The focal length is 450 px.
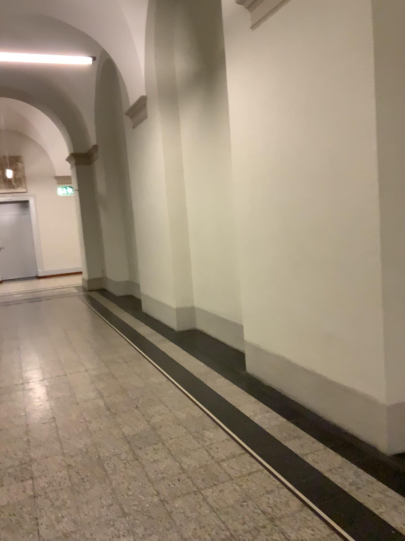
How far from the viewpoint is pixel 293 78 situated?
9.84 ft

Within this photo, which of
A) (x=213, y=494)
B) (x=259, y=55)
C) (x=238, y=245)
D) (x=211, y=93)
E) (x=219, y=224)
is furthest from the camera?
(x=219, y=224)

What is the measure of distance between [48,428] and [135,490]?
3.59 feet

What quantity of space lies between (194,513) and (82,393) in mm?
1923

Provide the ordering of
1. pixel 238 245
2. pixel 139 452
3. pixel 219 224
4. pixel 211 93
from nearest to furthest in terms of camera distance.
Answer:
pixel 139 452, pixel 238 245, pixel 211 93, pixel 219 224

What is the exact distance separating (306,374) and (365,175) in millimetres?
1493

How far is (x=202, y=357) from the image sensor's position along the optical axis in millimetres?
4586

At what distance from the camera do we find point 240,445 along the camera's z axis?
2775 millimetres

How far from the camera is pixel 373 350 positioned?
2.57 meters

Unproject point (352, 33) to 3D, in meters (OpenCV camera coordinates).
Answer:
(0.84, -1.28, 2.50)

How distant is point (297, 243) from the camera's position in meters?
3.17

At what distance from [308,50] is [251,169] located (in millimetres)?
1018

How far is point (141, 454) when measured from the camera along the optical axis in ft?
9.07

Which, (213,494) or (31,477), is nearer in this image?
(213,494)

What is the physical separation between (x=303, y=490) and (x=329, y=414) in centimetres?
82

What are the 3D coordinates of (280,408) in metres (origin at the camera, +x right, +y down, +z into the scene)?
(0.57, 1.04, 3.26)

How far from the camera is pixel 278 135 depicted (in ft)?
10.6

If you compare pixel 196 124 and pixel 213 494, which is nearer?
pixel 213 494

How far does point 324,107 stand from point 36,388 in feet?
10.9

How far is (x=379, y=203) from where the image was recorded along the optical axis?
243 cm

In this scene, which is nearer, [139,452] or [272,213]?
[139,452]

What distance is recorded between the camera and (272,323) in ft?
11.8

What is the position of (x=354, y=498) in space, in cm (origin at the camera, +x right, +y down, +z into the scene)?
(74, 114, 219)
